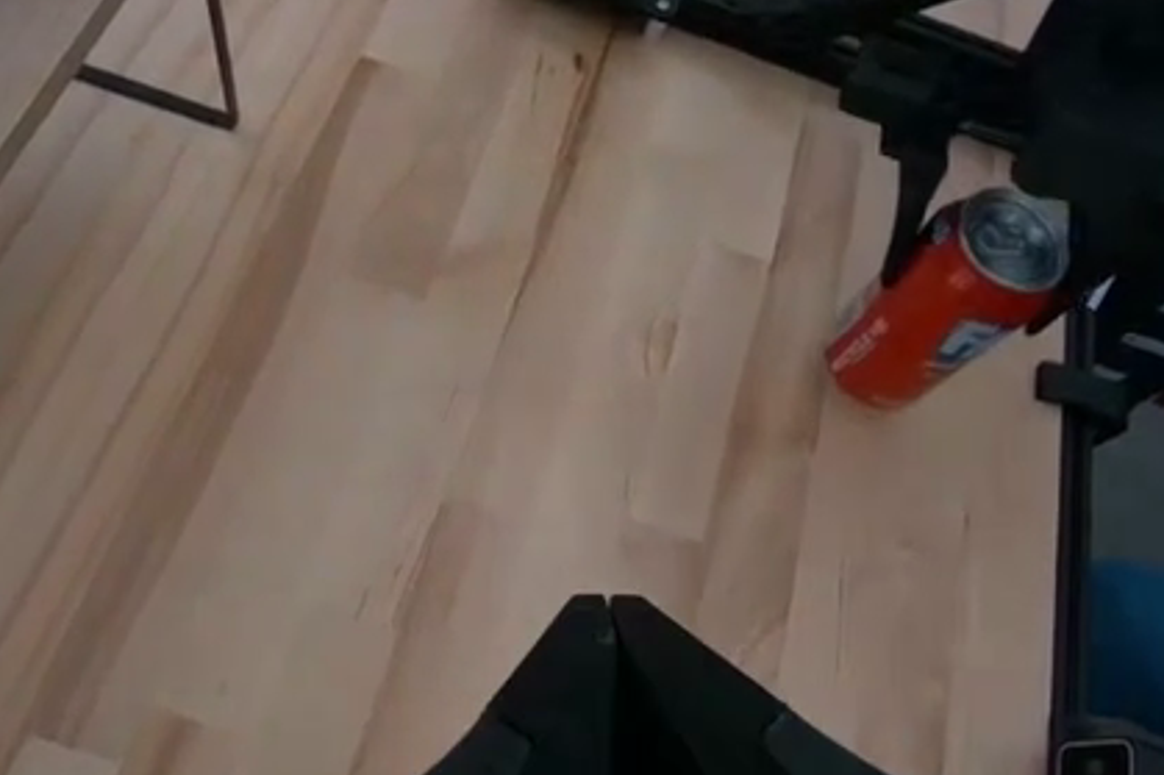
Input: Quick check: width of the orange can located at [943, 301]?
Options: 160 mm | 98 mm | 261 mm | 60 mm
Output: 60 mm
